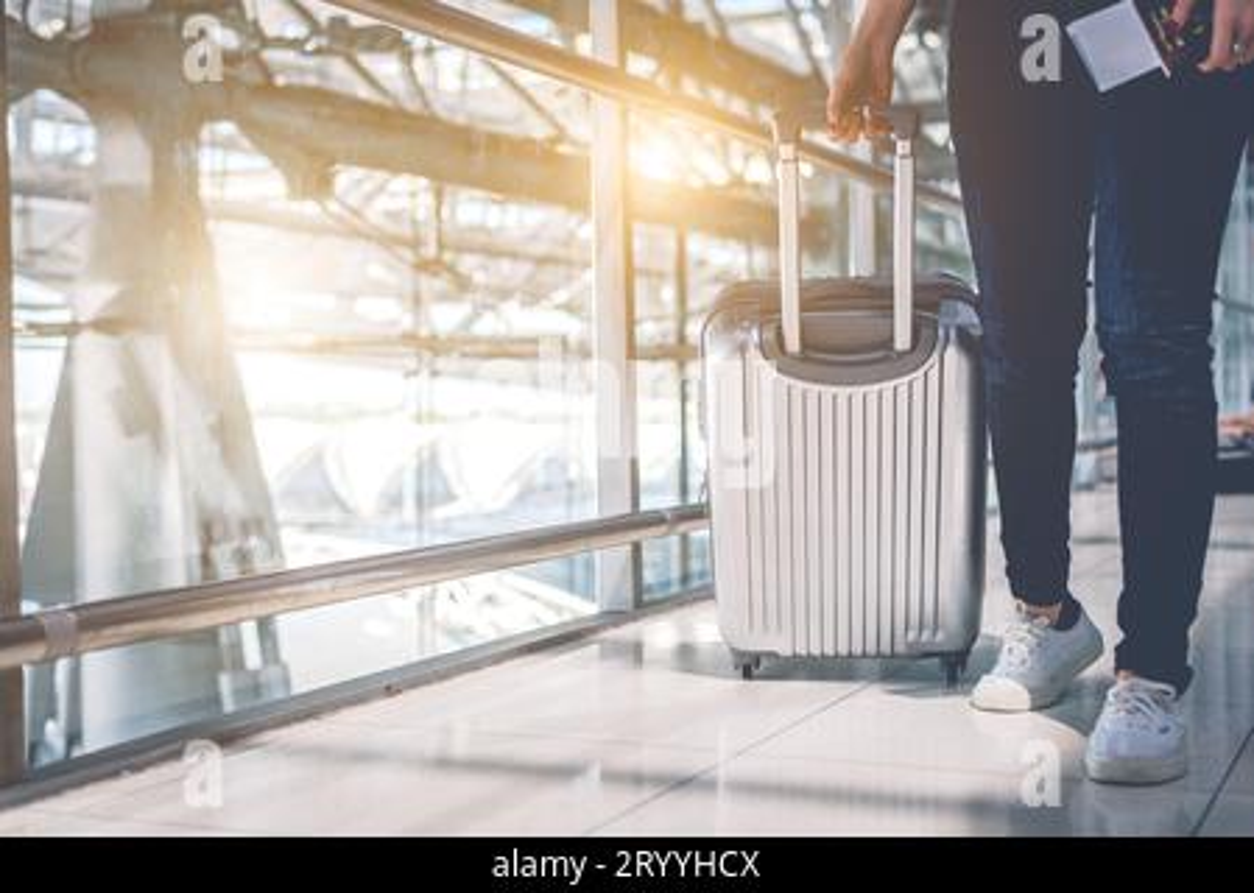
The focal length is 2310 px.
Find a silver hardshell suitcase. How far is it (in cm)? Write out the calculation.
Location: (847, 450)
Opposite edges: (797, 115), (853, 651)
Size in the image = √((853 - 797)² + (651 - 115)²) = 539 px
Real size ≈ 72.6 cm
Depth = focal length × real size / size in the image = 2310 × 72.6 / 539 = 311.1 cm
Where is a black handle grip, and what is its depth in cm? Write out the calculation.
Location: (816, 121)
Opposite edges: (772, 121), (917, 118)
Size in the image = √((917 - 772)² + (121 - 118)²) = 145 px
Real size ≈ 19.6 cm
Depth = focal length × real size / size in the image = 2310 × 19.6 / 145 = 312.2 cm
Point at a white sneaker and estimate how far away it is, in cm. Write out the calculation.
Location: (1037, 662)
Opposite edges: (973, 704), (1093, 626)
Size in the image = √((1093 - 973)² + (704 - 626)²) = 143 px
Real size ≈ 18.6 cm
Depth = focal length × real size / size in the image = 2310 × 18.6 / 143 = 300.5 cm
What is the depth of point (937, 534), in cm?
309.1
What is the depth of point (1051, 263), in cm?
292.6
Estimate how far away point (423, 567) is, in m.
3.123
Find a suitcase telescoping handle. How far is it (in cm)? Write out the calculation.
Location: (794, 213)
Opposite edges: (822, 104), (895, 350)
Size in the image = √((895 - 822)² + (350 - 104)²) = 257 px
Real size ≈ 34.6 cm
Depth = focal length × real size / size in the image = 2310 × 34.6 / 257 = 311.0 cm
